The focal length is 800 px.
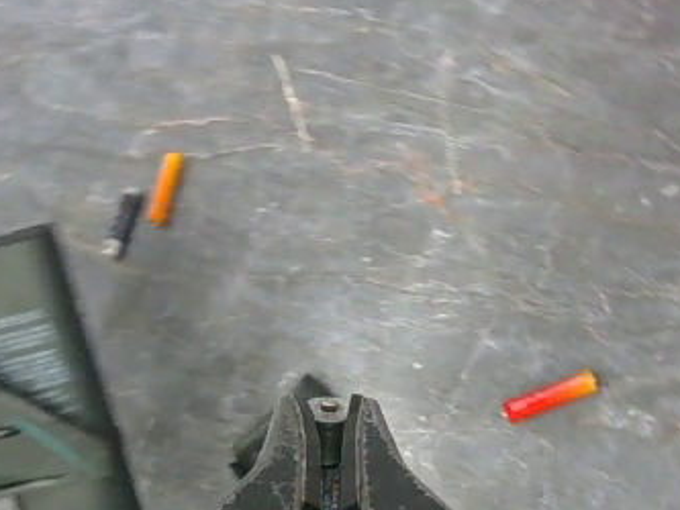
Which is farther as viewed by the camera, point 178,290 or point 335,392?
point 178,290

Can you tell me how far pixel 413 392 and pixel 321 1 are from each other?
242mm

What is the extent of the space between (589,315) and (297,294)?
0.147 metres

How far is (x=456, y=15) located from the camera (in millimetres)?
452

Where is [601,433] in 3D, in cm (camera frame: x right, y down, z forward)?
(11.7, 8.0, 35.2)

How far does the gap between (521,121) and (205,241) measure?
7.14 inches

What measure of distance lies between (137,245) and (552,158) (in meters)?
0.232

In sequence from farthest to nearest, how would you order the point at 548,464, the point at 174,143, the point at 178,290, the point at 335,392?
the point at 174,143 > the point at 178,290 > the point at 335,392 > the point at 548,464

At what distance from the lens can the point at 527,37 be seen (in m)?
0.435

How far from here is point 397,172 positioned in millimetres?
428

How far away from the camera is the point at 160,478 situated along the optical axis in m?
0.402

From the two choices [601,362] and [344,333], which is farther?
[344,333]

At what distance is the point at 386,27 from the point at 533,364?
0.211 m

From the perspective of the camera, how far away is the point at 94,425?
299 millimetres

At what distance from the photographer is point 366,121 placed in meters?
0.444

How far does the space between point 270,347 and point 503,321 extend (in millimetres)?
119

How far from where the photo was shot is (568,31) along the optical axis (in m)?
0.429

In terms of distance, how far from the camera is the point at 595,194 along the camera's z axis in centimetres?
39.3

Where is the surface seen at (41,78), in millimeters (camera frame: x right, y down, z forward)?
(-192, -113, 523)

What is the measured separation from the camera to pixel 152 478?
15.86 inches

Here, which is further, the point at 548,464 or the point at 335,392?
the point at 335,392

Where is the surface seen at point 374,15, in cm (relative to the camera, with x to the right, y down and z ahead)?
(2.0, -13.6, 46.7)

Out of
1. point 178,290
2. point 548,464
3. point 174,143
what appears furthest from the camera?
point 174,143
